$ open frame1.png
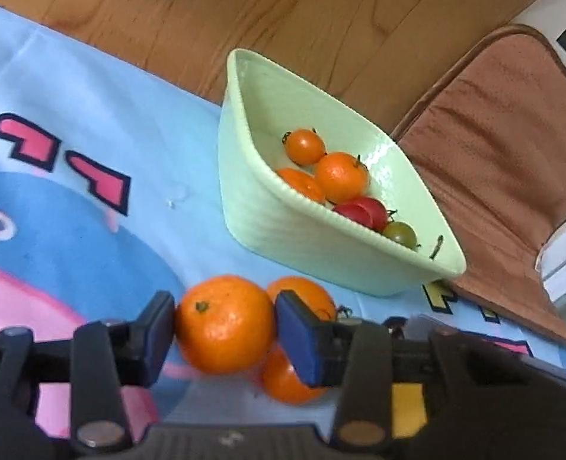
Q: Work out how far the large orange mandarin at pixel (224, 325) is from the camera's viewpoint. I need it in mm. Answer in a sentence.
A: It's roughly 140 mm from the lens.
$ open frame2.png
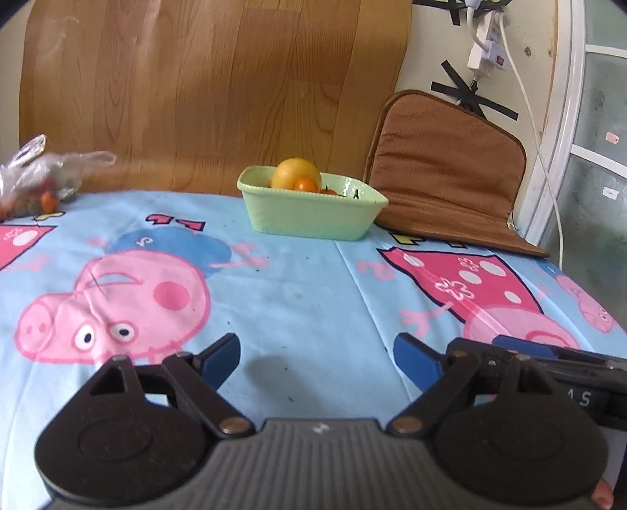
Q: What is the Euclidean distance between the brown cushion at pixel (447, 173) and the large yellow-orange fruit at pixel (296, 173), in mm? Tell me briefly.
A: Roughly 315 mm.
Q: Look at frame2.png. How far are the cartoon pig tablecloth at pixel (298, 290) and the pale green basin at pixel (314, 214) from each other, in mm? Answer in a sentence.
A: I'd say 103 mm.
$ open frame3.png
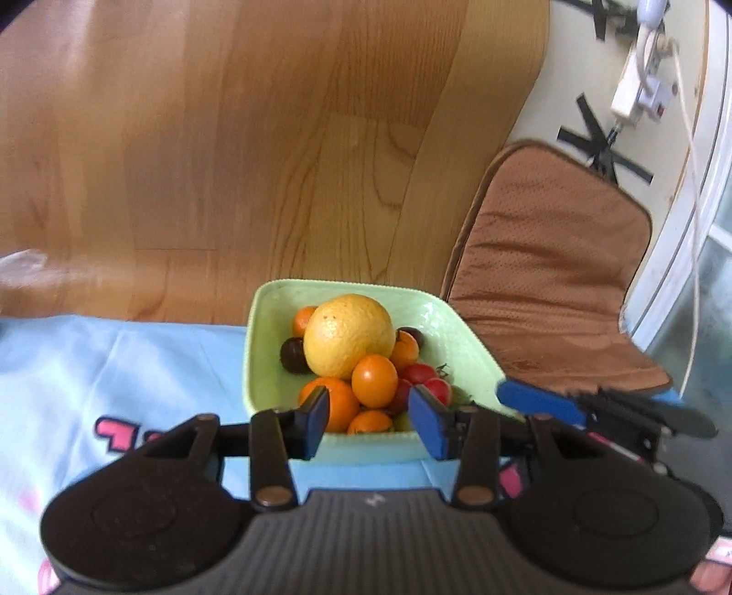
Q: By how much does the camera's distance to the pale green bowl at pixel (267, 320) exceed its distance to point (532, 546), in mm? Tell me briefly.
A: Close to 213 mm.
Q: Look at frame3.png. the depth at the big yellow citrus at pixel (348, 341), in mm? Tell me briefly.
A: Around 209 mm.
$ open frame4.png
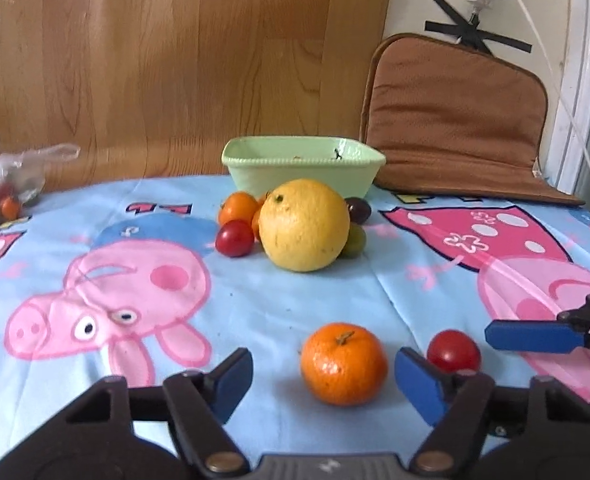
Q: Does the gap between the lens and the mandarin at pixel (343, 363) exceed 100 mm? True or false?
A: true
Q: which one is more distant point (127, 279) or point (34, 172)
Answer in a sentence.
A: Point (34, 172) lies farther out.
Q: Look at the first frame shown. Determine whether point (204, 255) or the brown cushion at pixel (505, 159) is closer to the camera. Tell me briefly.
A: Should be point (204, 255).
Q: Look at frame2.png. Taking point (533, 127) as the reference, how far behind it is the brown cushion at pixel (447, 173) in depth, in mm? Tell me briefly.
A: Something like 153 mm.
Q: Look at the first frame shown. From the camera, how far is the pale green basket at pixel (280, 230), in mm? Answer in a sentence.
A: The pale green basket at pixel (280, 230) sits about 214 mm away.
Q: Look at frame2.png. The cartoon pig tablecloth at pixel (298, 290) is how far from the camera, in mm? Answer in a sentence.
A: The camera is 228 mm from the cartoon pig tablecloth at pixel (298, 290).
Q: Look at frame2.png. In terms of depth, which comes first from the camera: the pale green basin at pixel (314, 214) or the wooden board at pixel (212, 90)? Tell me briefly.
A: The pale green basin, I think.
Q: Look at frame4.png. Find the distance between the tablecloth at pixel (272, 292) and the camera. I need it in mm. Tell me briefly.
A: Somewhere near 231 mm.
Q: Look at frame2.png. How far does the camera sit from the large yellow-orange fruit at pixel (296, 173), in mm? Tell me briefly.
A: Estimated at 333 mm.
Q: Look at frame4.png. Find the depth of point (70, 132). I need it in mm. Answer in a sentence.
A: That's 464 mm.
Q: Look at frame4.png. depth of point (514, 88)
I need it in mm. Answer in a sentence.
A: The depth is 501 mm.
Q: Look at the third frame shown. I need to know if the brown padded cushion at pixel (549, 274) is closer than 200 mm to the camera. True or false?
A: false
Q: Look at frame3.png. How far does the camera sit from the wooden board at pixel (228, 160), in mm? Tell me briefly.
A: About 245 mm.
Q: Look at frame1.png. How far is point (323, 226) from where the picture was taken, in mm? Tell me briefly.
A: Somewhere near 204 mm.
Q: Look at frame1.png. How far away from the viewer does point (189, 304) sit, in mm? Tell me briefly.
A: About 146 mm from the camera.
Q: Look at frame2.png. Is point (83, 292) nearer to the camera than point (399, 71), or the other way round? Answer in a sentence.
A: Point (83, 292) is closer to the camera.
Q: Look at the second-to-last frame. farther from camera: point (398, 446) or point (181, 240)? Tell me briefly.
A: Point (181, 240), I'd say.
